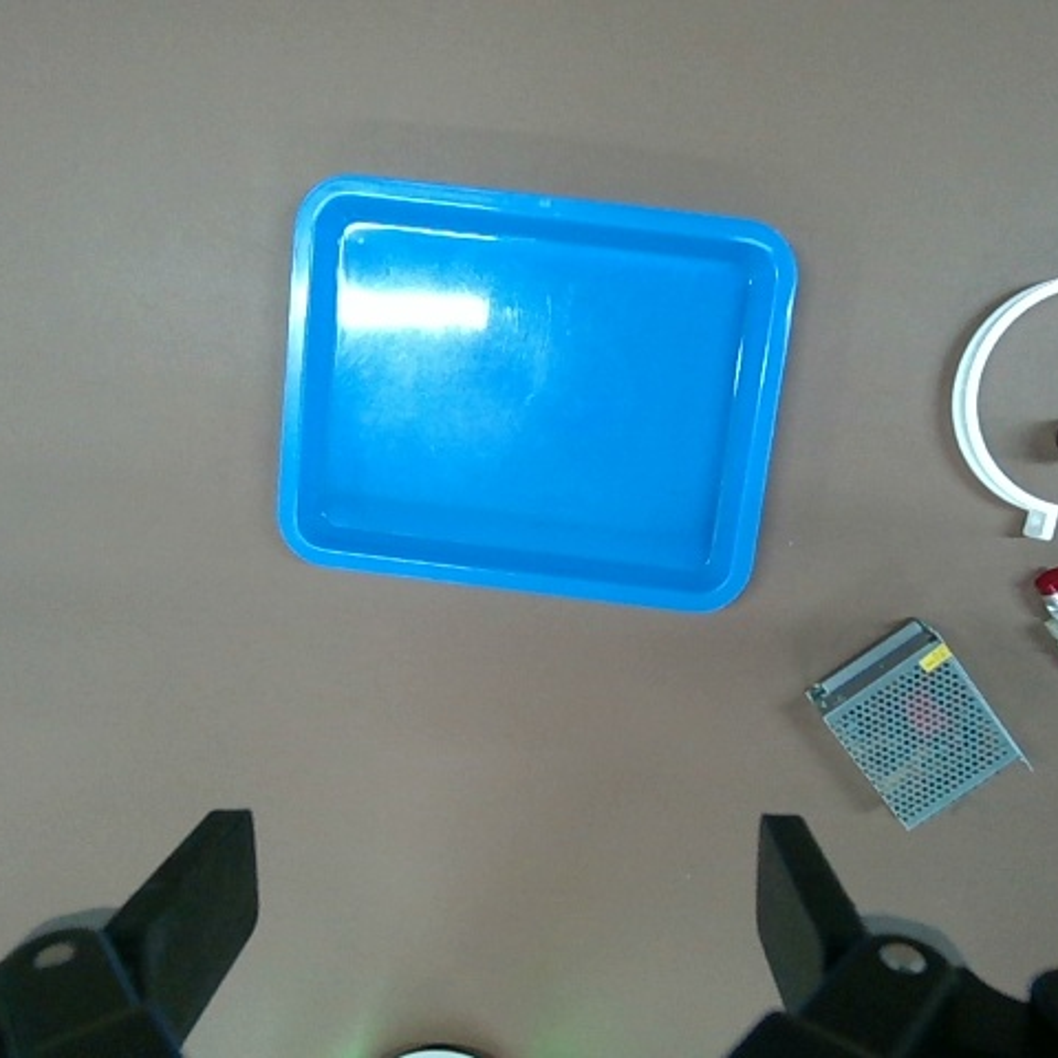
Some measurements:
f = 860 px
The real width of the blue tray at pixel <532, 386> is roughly 13.1 inches.
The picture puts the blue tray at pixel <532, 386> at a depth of 23.8 inches.
